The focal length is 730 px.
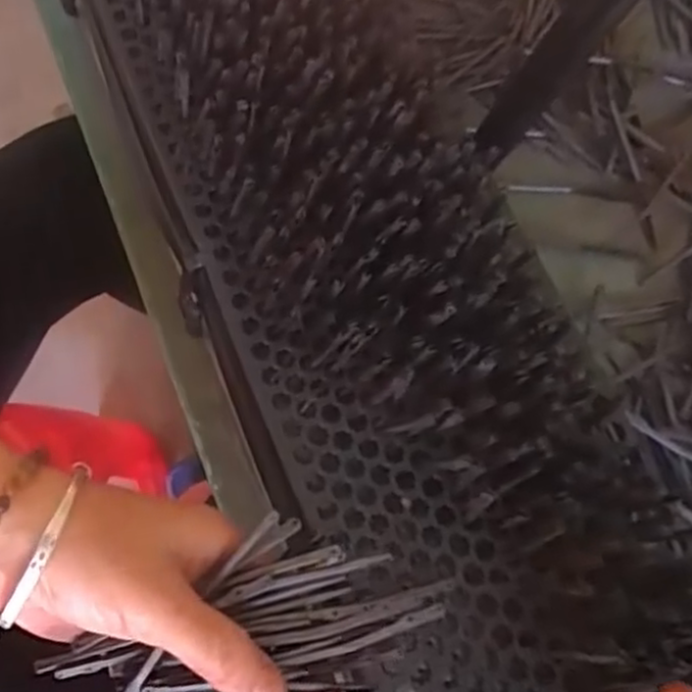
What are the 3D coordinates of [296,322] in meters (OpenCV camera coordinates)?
(-0.025, -0.011, 0.319)

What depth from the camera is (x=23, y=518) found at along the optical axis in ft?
0.768

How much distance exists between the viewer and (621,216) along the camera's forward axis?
1.516ft

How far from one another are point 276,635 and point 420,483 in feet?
0.275

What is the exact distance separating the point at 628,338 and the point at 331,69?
22.9 centimetres

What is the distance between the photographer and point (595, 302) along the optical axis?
1.455 ft

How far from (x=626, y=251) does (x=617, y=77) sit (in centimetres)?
10.9

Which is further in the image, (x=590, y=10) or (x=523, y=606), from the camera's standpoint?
(x=523, y=606)

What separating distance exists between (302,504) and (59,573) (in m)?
0.101

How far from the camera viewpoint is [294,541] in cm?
28.0

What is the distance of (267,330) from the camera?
0.317m

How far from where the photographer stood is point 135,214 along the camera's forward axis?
1.330 ft

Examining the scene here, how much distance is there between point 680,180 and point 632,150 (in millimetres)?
36

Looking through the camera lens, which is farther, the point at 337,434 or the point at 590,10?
the point at 337,434

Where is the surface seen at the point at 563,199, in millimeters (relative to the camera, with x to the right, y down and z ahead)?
(119, -88, 459)

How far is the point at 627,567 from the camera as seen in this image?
1.011 feet

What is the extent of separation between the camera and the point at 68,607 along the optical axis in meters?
0.239

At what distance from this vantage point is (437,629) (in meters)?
0.295

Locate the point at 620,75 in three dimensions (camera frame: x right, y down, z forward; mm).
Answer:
(157, -165, 477)

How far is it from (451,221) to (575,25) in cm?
8.2
